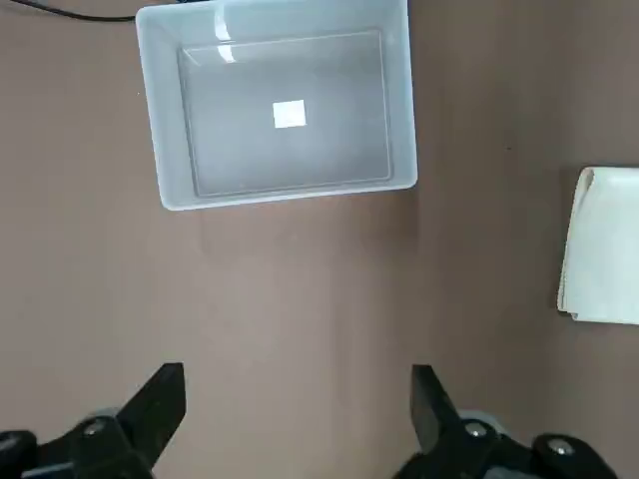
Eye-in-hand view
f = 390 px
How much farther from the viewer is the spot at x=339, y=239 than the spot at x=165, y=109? About 8.9 cm.
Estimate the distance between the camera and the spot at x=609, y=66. Its depth is about 56.0 cm.
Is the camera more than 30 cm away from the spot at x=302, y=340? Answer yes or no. Yes
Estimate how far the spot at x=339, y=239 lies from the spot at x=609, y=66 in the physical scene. Roughly 46.7 cm.
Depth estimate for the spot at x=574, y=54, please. The camera is 55.7 cm from the spot at x=574, y=54.
